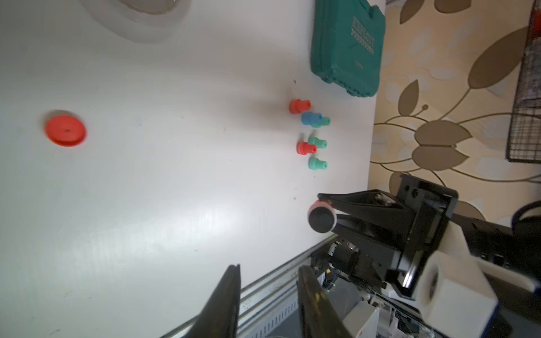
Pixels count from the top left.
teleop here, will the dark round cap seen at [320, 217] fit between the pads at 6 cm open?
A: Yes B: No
A: Yes
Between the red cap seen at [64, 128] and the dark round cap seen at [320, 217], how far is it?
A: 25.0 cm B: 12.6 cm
A: 25.0 cm
